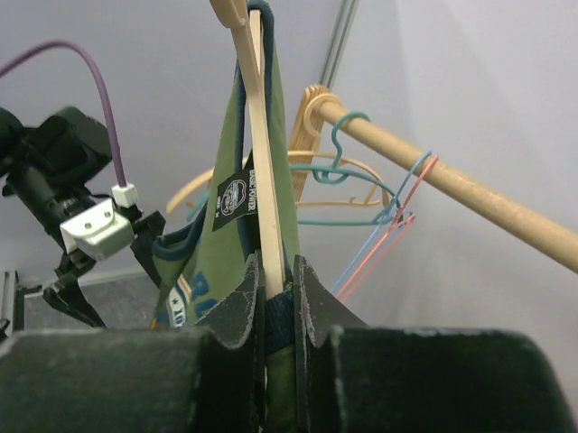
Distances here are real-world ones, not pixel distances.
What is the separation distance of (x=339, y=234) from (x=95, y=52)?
2.282 feet

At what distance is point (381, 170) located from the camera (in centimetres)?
83.1

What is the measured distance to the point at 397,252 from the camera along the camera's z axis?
2.657 ft

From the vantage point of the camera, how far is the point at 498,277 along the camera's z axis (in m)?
0.62

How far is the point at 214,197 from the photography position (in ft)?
0.68

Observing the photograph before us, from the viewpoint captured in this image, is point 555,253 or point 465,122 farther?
point 465,122

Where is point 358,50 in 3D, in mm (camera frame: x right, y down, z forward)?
(176, -410, 863)

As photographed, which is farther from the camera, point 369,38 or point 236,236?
point 369,38

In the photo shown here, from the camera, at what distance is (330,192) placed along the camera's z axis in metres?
0.99

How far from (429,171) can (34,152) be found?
0.42 m

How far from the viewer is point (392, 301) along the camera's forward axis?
833 mm

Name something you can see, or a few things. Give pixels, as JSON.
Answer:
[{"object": "wooden hanger", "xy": [263, 162]}, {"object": "fabric", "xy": [212, 262]}]

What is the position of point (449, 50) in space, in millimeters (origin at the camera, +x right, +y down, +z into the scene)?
(311, -322, 671)

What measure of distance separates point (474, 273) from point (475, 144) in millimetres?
241

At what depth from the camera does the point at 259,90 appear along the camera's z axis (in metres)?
0.16

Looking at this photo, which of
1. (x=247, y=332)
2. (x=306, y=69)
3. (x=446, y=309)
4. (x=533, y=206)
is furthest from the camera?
(x=306, y=69)

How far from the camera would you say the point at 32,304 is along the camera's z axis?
76.2 cm

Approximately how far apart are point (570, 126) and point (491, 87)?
0.470 feet
